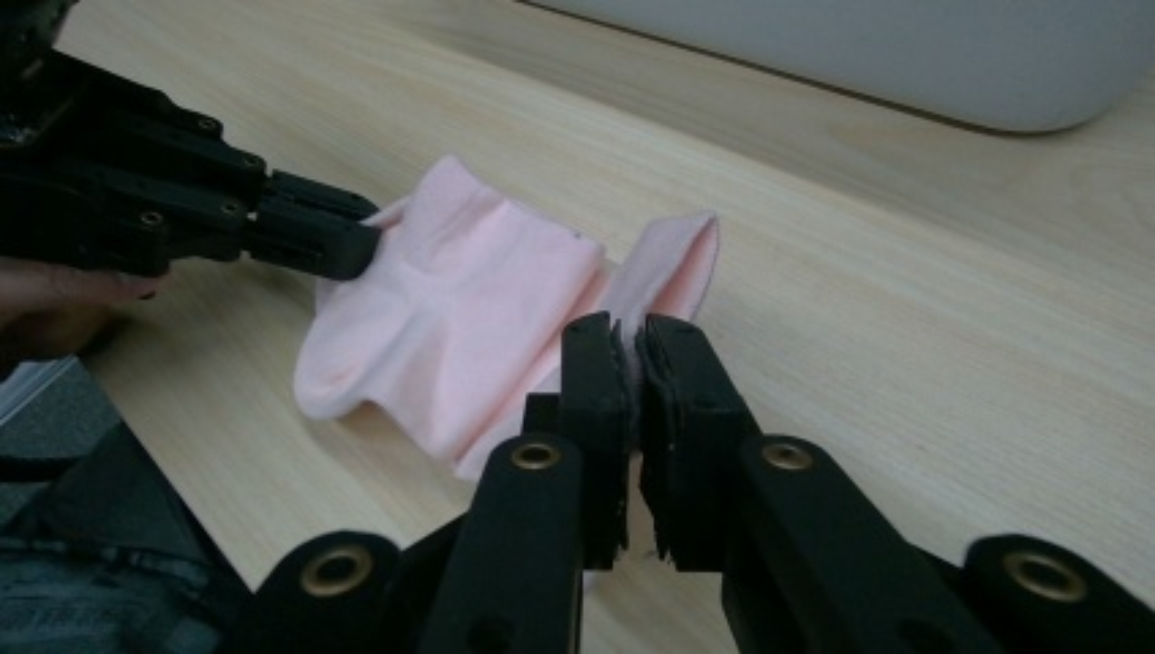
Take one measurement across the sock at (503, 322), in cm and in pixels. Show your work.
Actual span ≈ 8.9 cm
Edge pixels: (470, 477), (528, 208)
Apparent span = √((528 − 470)² + (477 − 208)²) = 275 px
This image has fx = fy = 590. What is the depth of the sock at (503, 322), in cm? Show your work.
Distance = focal length × actual span ÷ apparent span = 590 × 8.9 ÷ 275 = 19.1 cm
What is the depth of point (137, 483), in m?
0.28
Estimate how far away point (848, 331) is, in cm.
17.8
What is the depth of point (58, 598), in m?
0.24
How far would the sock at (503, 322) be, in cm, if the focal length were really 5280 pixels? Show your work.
Distance = focal length × actual span ÷ apparent span = 5280 × 8.9 ÷ 275 = 170.9 cm
